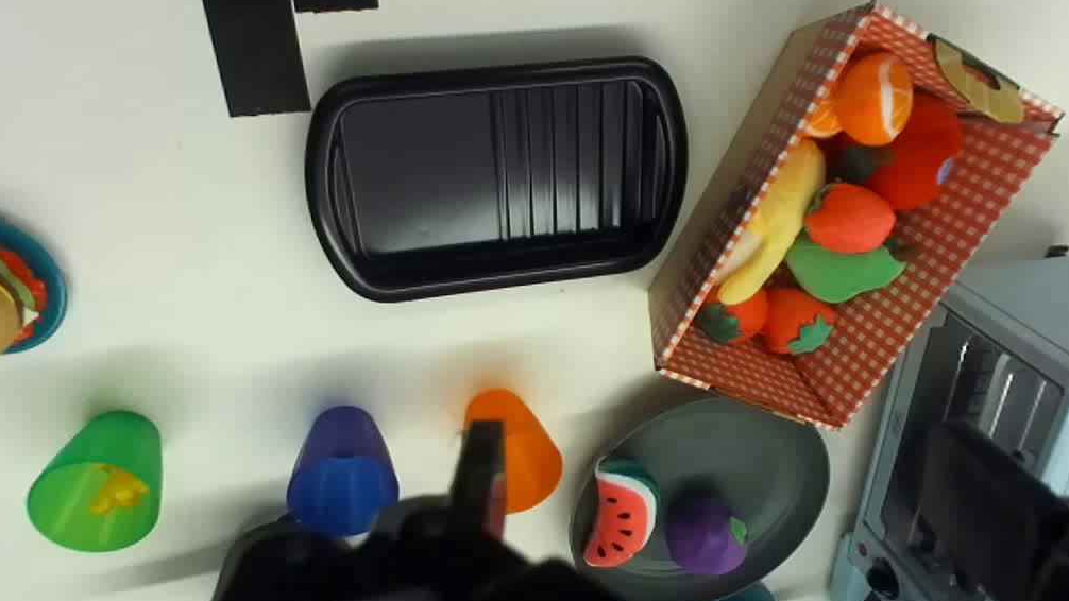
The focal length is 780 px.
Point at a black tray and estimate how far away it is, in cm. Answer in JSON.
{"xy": [498, 173], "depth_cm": 54.7}
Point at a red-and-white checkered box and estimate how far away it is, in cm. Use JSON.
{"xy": [815, 385], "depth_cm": 63.2}
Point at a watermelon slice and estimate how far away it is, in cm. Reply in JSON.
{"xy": [626, 490], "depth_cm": 64.6}
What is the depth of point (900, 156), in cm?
52.8
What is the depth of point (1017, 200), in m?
0.665
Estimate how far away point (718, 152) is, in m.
0.579
